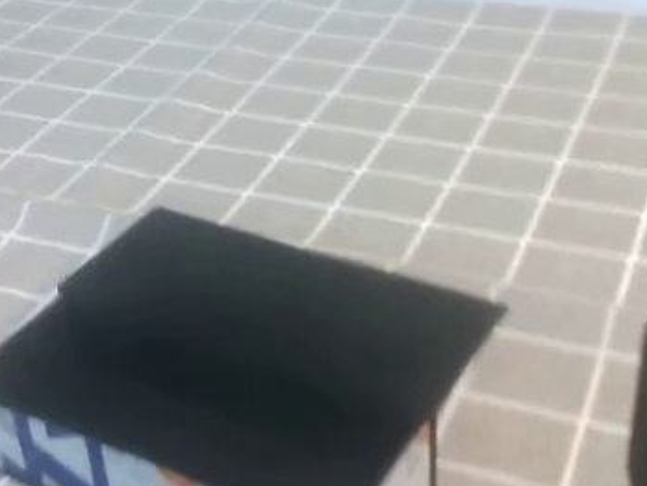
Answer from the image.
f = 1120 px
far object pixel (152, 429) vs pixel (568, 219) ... pixel (568, 219)
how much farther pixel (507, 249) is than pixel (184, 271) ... 8.1 centimeters
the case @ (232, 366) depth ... 41.2 centimeters
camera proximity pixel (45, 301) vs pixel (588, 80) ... pixel (45, 301)
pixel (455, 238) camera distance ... 55.2 centimeters
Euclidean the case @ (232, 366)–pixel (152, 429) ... 3.8 centimeters
